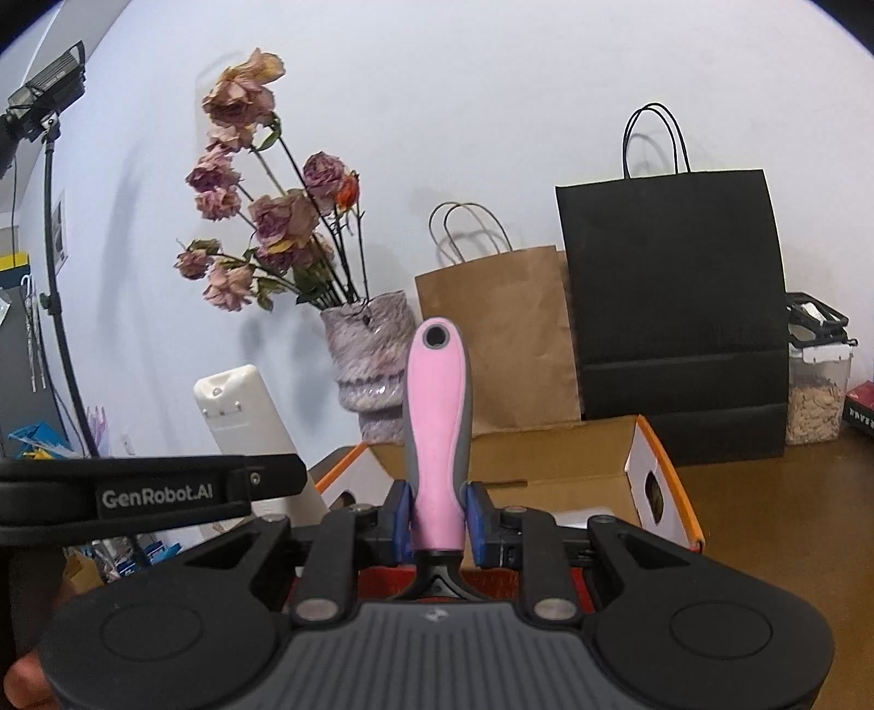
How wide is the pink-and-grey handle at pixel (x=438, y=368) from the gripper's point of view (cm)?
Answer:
roughly 2.5 cm
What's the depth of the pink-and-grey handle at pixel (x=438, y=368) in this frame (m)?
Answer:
I'd estimate 0.170 m.
